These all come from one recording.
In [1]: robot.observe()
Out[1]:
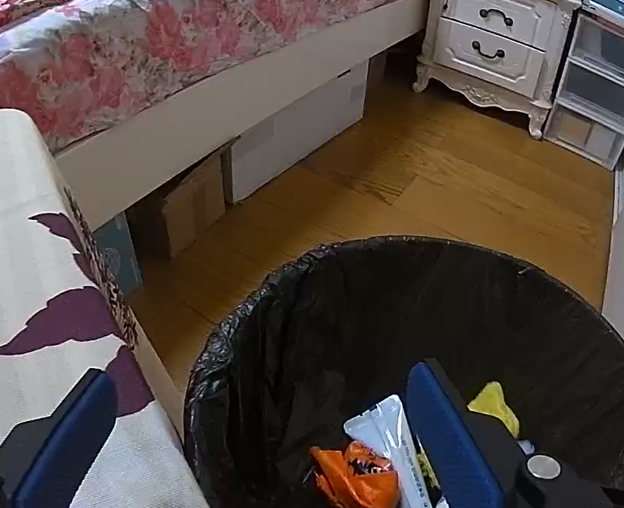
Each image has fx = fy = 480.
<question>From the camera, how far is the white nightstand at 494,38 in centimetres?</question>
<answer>146 centimeters</answer>
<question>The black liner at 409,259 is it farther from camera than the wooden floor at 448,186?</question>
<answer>No</answer>
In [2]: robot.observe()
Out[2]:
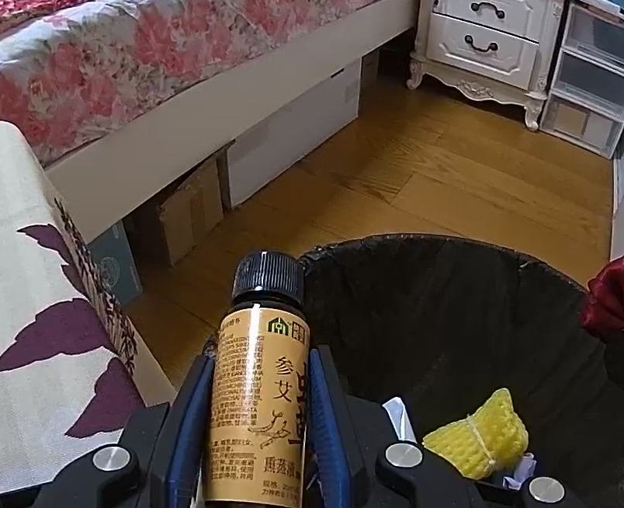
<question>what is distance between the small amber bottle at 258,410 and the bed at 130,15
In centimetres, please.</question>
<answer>68 centimeters</answer>
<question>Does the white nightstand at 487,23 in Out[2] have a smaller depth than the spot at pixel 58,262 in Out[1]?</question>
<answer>No</answer>
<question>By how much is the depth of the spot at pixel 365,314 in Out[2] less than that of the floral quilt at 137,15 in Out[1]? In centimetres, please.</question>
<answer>30 centimeters</answer>
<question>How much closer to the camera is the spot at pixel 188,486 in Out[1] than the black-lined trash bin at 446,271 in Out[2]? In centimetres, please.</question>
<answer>17 centimeters</answer>
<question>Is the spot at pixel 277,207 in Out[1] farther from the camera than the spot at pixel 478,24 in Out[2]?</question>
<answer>No</answer>
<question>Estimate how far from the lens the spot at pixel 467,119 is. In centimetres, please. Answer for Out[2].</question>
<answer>162 centimeters</answer>
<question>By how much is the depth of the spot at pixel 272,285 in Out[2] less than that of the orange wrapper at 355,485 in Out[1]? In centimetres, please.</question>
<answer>15 centimeters</answer>
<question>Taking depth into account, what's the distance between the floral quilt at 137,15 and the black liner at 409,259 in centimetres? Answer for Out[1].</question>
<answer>56 centimeters</answer>
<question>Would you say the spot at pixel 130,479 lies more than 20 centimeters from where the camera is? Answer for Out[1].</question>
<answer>No</answer>
